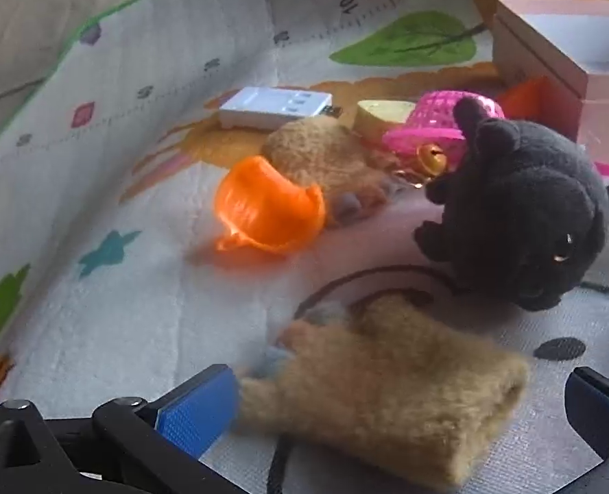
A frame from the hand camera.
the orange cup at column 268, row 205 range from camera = 256 millimeters
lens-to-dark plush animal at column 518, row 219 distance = 169 millimeters
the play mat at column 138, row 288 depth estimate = 255 millimeters
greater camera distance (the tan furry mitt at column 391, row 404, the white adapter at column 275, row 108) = The white adapter
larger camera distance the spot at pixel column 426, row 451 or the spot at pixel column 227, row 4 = The spot at pixel column 227, row 4
